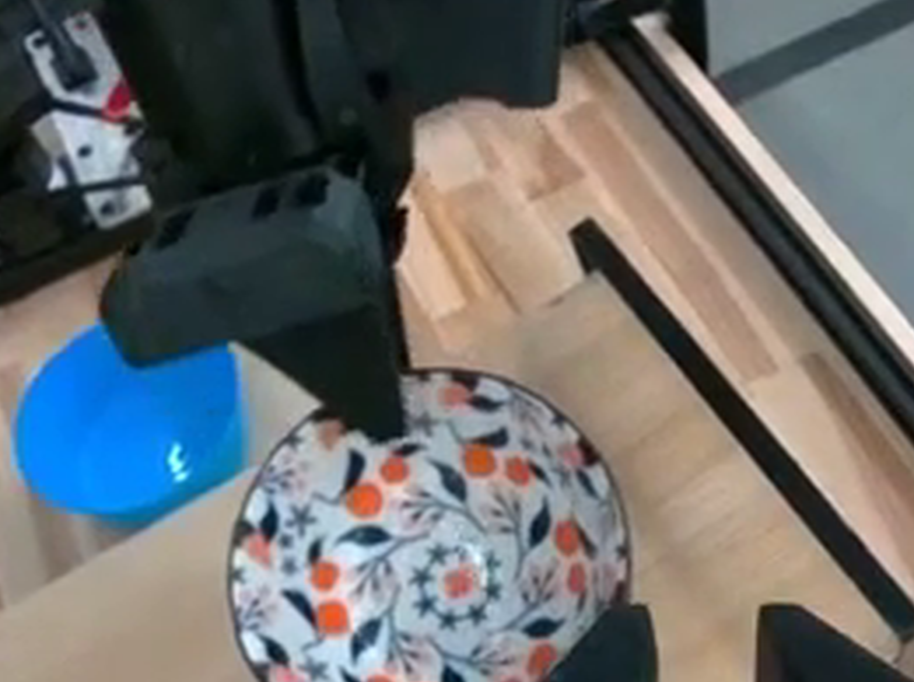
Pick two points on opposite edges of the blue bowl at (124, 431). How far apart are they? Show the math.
True size ~ 12.1 cm
Edge pixels: (20, 410), (245, 448)
Size in the image = sqrt((245 - 20)**2 + (448 - 410)**2) = 228 px
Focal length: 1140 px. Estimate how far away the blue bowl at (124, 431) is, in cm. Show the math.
Distance = focal length * true size / size in the image = 1140 * 12.1 / 228 = 60.5 cm
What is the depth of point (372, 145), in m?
0.293
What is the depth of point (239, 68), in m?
0.269
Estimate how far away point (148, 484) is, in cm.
60.0
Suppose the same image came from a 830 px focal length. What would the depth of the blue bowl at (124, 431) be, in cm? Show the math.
Distance = focal length * true size / size in the image = 830 * 12.1 / 228 = 44.0 cm
